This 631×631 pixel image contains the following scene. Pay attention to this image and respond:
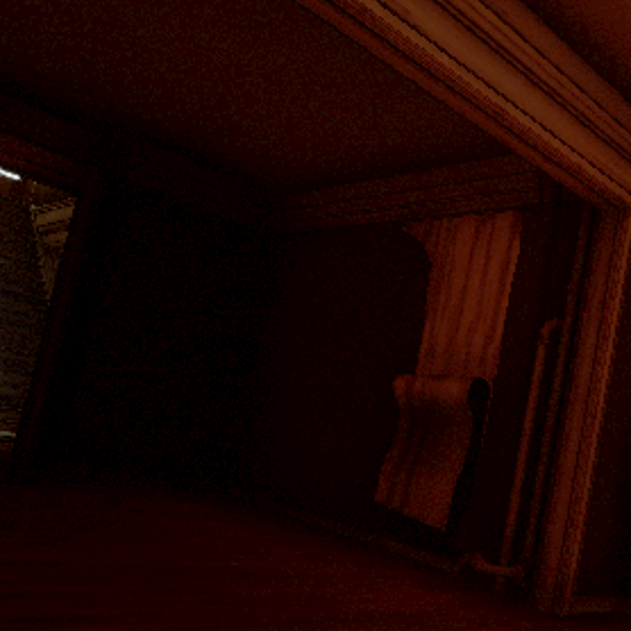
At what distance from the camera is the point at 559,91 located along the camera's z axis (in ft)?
15.6

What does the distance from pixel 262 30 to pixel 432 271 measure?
2.73 metres

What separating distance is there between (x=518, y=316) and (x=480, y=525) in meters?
1.85

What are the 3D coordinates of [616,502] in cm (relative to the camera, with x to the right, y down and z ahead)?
(242, 151, 542)

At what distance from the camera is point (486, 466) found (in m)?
6.05

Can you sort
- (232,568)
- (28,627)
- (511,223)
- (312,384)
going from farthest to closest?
(312,384) → (511,223) → (232,568) → (28,627)

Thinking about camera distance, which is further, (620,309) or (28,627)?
(620,309)

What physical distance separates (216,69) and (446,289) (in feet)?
9.18

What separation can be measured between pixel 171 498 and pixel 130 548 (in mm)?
2832

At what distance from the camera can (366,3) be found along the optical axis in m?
3.86

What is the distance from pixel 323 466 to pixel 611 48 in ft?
16.5

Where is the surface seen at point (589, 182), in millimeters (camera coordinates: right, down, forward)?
(1995, -965, 5079)

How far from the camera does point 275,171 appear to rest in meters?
8.95

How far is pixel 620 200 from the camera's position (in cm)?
528

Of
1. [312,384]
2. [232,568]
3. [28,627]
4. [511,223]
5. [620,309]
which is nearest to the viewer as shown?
[28,627]

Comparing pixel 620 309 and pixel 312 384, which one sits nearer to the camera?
pixel 620 309

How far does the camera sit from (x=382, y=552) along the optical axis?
651 centimetres

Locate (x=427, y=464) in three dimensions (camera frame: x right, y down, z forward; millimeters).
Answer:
(1026, 1344, 6376)

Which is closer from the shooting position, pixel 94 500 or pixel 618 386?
pixel 618 386

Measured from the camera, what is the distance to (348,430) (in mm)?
7682

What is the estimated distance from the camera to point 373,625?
3.98 m

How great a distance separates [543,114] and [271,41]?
2.30 metres

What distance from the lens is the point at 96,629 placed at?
331cm
